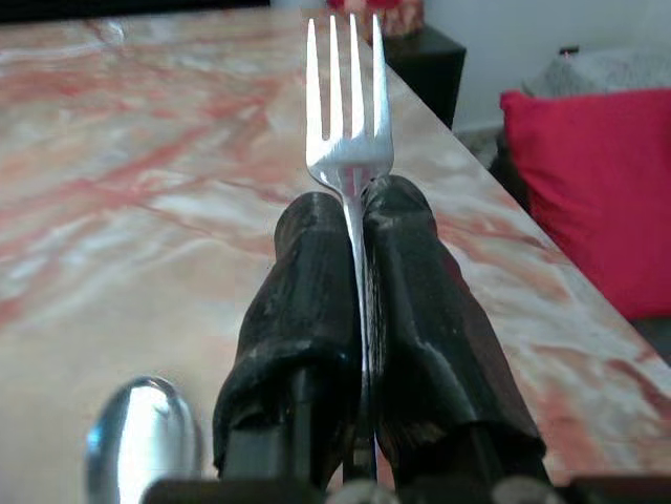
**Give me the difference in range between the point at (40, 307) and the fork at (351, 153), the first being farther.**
0.122 m.

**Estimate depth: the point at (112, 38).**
0.591 m.

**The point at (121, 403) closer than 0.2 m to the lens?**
Yes.

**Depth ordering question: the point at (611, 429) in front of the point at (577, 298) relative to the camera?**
Yes.

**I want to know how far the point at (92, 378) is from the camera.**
0.201 m.

